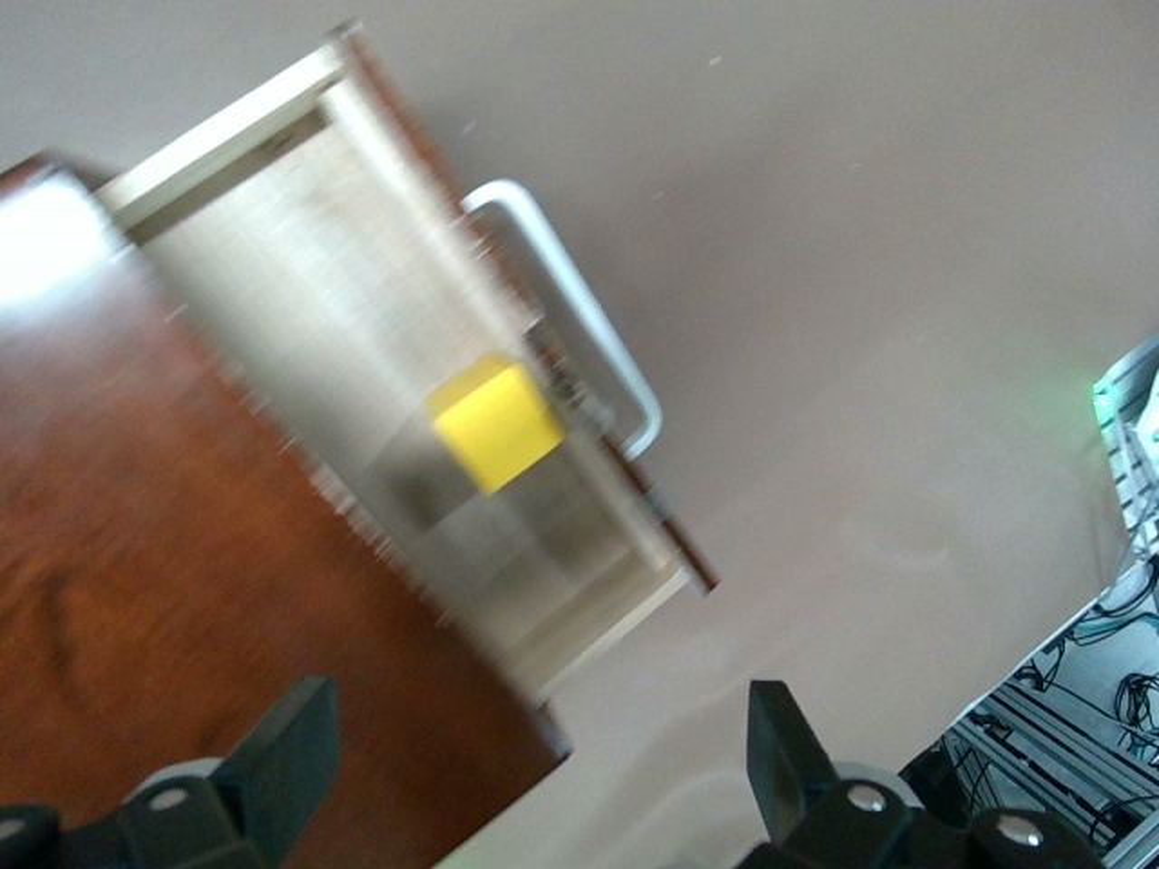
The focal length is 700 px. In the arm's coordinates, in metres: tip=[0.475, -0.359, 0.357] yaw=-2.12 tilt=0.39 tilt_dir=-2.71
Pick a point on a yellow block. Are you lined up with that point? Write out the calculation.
Yellow block: pixel (493, 422)
Where the gripper would land: (421, 431)
Gap right in the picture ≈ 0.032 m
Gap up in the picture ≈ 0.013 m
Picture right, in the arm's axes = (cos(yaw), sin(yaw)) = (cos(-2.12), sin(-2.12)) = (-0.522, -0.853)
Picture up, in the arm's axes = (-sin(yaw), cos(yaw)) = (0.853, -0.522)
Move = gap right × picture right + gap up × picture up = 0.032 × (-0.522, -0.853) + 0.013 × (0.853, -0.522) = (-0.006, -0.034) m
Goal = tip + move = (0.475, -0.359) + (-0.006, -0.034) = (0.469, -0.393) m
Distance to move = √((-0.006)² + (-0.034)²) = 0.035 m
Lined up (within 0.02 m)? 0.035 ≥ 0.02, so no
